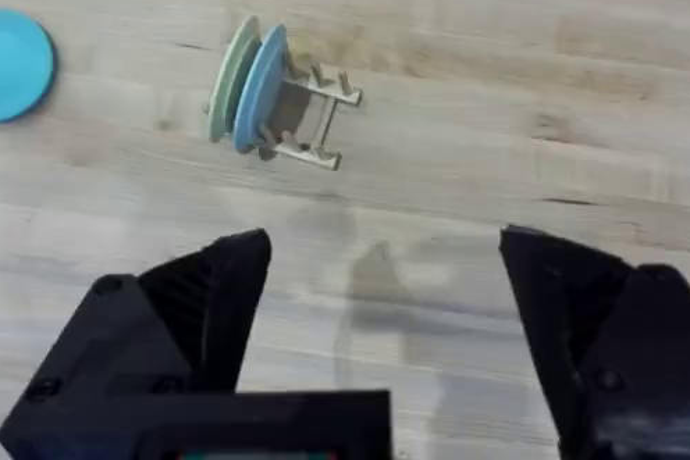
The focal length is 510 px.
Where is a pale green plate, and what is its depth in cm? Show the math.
Position in the image: (246, 38)
Edge pixels: (212, 141), (252, 16)
Span in the image = √((252 − 212)² + (141 − 16)²) = 131 px
Physical span ≈ 10.6 cm
Depth = focal length × physical span ÷ span in the image = 510 × 10.6 ÷ 131 = 41.3 cm
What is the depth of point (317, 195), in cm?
49.7
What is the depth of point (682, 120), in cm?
50.8
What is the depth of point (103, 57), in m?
0.511
